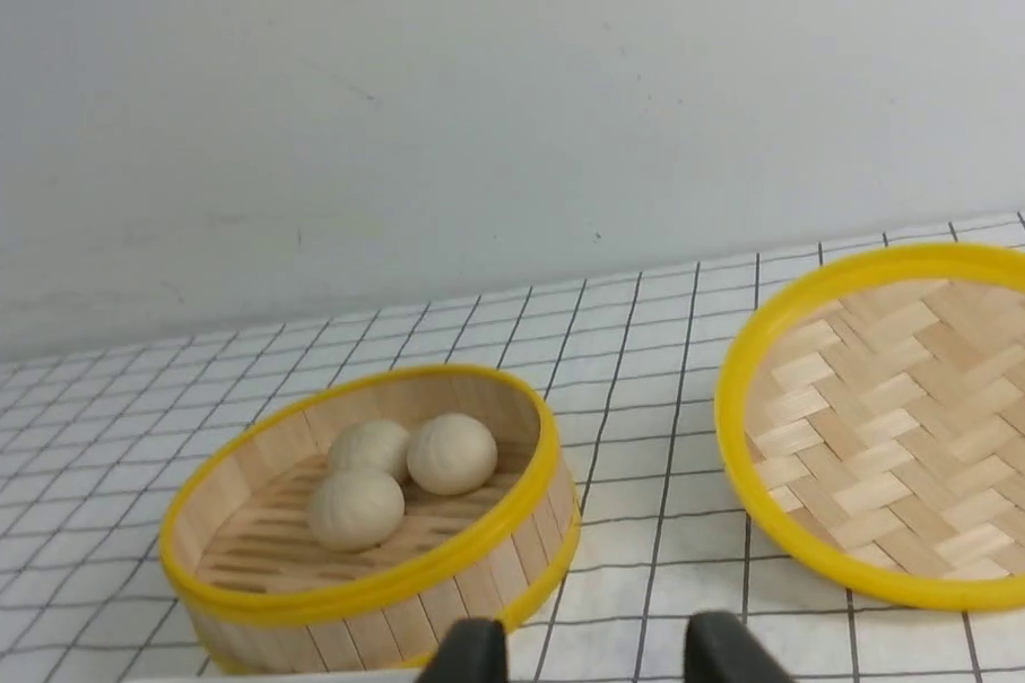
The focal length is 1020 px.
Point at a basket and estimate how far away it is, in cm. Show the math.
Location: (300, 608)
Endpoints: (182, 600), (561, 455)
Apparent span = √((561 - 182)² + (600 - 455)²) = 406 px
True span ≈ 20.1 cm
Distance from the camera = focal length · true span / apparent span = 1020 · 20.1 / 406 = 50.5 cm
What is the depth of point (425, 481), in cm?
57.0
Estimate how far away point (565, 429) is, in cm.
66.0
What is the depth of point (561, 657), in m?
0.488
